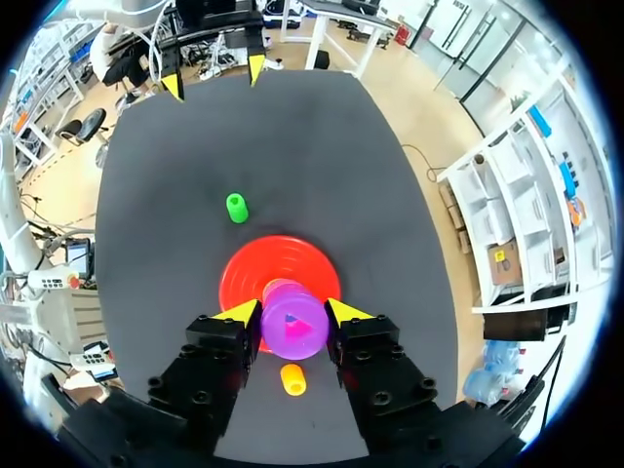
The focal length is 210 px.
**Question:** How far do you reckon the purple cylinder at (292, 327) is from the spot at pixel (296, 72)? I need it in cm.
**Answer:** Around 58.7 centimeters

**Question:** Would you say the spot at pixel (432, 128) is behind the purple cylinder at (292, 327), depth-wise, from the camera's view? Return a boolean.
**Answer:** True

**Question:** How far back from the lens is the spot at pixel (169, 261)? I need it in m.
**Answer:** Around 0.274 meters

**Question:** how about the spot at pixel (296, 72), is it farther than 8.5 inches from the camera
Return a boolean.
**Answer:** True

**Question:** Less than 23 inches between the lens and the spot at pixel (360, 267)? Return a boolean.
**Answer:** True

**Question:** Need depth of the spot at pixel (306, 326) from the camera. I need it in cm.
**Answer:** Around 7.7 centimeters

